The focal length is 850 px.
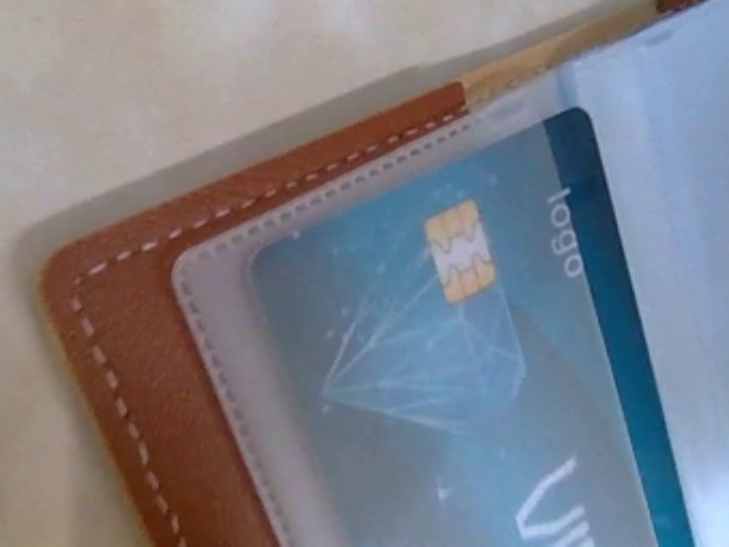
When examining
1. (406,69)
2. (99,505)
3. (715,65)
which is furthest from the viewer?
(715,65)

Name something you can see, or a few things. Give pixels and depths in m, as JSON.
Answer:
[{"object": "blue card", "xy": [474, 457], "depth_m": 0.108}]

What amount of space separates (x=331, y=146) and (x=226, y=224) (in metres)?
0.02

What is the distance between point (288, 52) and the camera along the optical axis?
0.10 metres

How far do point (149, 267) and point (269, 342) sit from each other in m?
0.02

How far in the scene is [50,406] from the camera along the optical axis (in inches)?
3.32

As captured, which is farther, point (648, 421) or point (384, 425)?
point (648, 421)

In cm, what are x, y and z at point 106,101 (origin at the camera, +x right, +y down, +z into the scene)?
(-2.7, -1.8, 8.8)

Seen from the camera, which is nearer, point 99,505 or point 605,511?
point 99,505

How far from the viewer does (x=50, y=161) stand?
85mm

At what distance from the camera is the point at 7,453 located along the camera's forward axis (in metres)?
0.08

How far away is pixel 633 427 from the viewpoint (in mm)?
125

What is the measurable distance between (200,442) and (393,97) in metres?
0.05

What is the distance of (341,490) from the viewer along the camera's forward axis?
3.82 inches

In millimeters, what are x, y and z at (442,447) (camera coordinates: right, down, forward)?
(9, 21, 105)

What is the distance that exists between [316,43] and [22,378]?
0.05m

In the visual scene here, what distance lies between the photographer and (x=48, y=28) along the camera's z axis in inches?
3.33

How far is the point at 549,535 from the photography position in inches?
4.55
